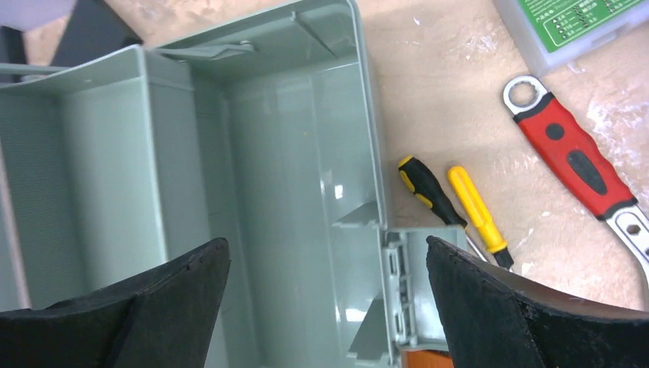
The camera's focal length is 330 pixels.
side shift to align with the black-yellow screwdriver at (420,180) ... right by 0.083 m
the red-handled wrench at (564,145) L-R distance from jaws ... right by 0.190 m
forward distance from fingertips along the tool axis to the black-yellow screwdriver at (420,180) ... 0.127 m
approach-axis distance from the gripper tips to the red-handled wrench at (564,145) ... 0.123 m
